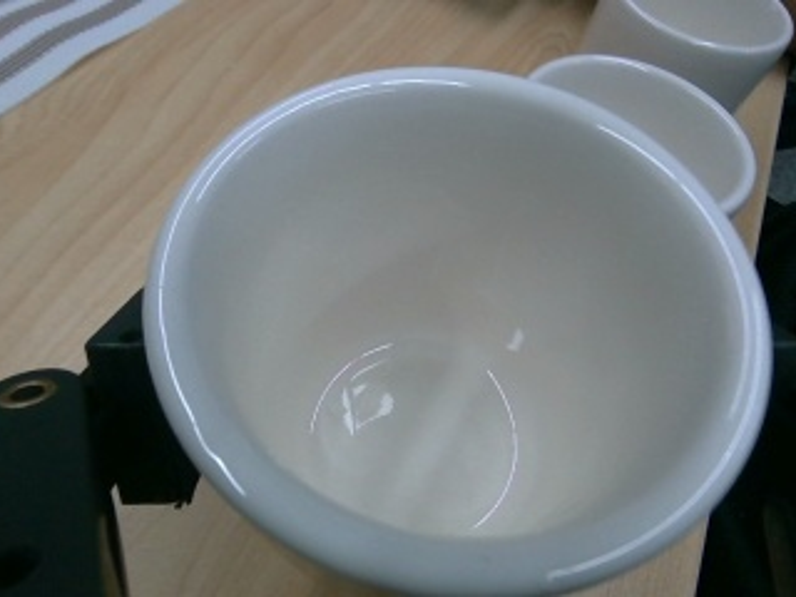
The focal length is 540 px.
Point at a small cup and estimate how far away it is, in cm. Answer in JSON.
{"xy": [628, 85], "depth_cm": 15.6}
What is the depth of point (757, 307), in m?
0.073
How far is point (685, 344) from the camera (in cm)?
8.0
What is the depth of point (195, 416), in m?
0.061
